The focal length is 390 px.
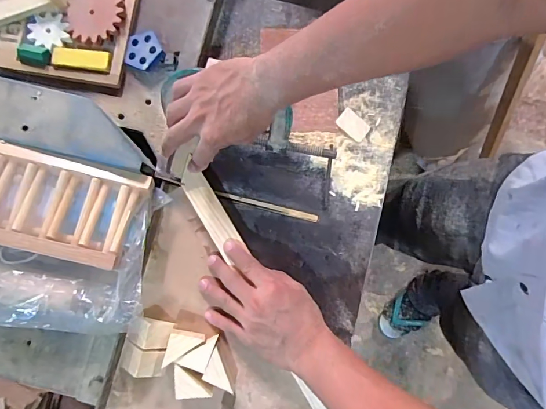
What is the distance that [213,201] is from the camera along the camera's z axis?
0.520 meters

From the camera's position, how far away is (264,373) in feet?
1.682

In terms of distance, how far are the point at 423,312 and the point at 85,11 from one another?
1177 mm

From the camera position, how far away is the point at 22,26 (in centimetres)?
55.5

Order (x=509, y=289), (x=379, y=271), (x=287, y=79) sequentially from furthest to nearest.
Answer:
(x=379, y=271) → (x=509, y=289) → (x=287, y=79)

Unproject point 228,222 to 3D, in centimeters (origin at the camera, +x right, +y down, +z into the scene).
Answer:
(-5.9, 2.3, 51.9)

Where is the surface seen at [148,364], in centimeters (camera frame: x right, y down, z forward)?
(-15.7, 20.0, 49.5)

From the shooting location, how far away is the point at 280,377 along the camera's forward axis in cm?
51.2

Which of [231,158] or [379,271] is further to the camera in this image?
[379,271]

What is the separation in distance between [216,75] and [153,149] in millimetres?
161

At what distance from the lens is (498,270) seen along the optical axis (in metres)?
0.461

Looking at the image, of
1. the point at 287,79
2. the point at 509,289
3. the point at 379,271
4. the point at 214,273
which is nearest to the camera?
the point at 287,79

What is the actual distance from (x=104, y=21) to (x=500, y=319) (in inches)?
25.69

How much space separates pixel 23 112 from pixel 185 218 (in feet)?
0.749

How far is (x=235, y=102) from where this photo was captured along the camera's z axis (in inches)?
17.33

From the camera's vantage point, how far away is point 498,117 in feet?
3.775

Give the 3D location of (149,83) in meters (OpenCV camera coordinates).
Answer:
(-0.177, -0.174, 0.567)

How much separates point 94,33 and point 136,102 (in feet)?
0.357

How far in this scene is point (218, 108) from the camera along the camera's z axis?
0.444 m

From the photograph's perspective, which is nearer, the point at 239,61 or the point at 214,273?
the point at 239,61

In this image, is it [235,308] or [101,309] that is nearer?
[101,309]

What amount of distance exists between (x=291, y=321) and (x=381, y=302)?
91.0cm

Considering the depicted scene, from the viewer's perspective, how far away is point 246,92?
0.436m
